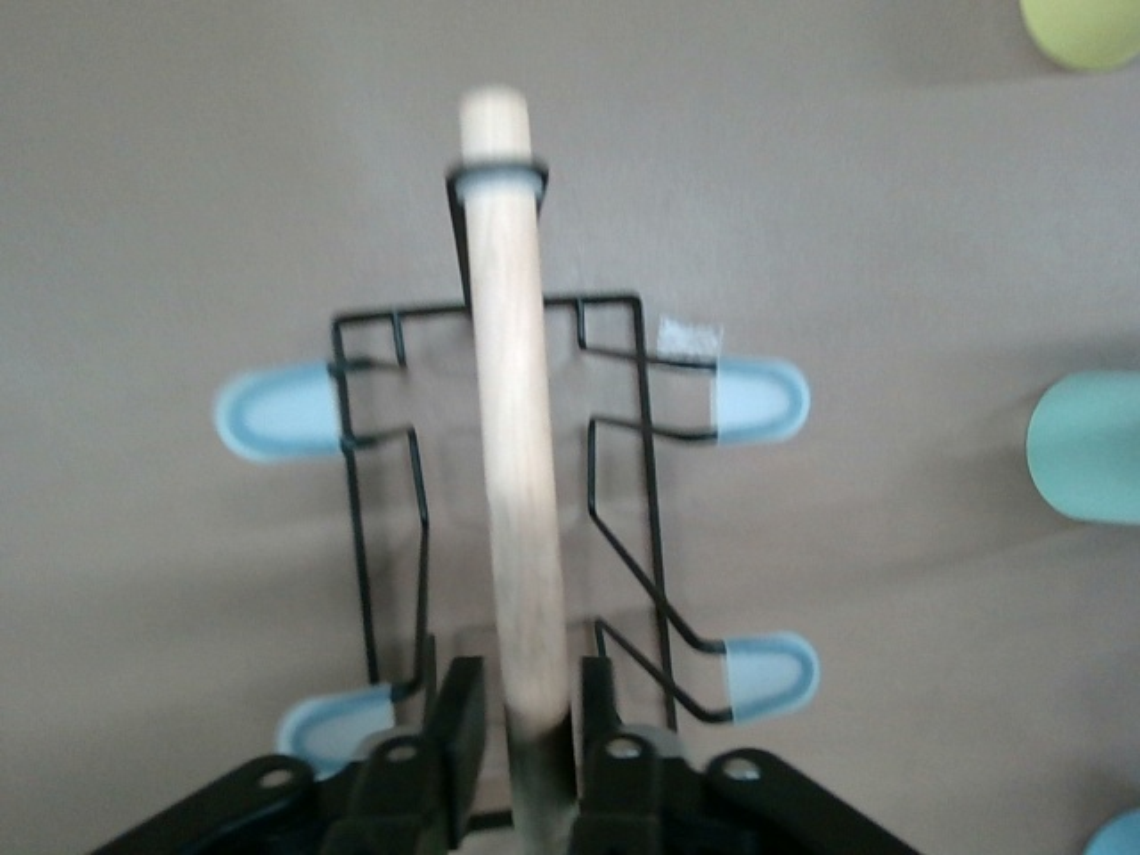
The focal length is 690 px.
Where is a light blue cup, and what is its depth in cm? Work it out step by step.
Pixel: (1082, 440)
Opposite edges: (1083, 373), (1083, 521)
Size in the image = 521 - 373 = 148 px
Physical size ≈ 7.2 cm
Depth = focal length × physical size / size in the image = 690 × 7.2 / 148 = 33.6 cm
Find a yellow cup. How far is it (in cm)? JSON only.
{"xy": [1082, 34], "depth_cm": 32.6}
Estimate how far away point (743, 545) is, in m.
0.322
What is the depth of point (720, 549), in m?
0.321
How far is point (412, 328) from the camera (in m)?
0.300
